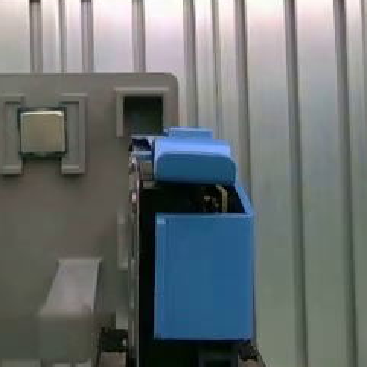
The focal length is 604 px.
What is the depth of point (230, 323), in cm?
11.9
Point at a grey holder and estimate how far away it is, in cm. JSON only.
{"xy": [35, 258], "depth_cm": 45.4}
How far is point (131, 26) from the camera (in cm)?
46.7
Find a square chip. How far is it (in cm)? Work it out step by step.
Location: (45, 133)
Edges: (41, 108), (44, 155)
Size in the image = √((44 − 41)² + (155 − 108)²) = 47 px
Actual size ≈ 3.5 cm
Distance = focal length × actual size / size in the image = 604 × 3.5 / 47 = 45.0 cm
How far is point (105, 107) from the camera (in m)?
0.46
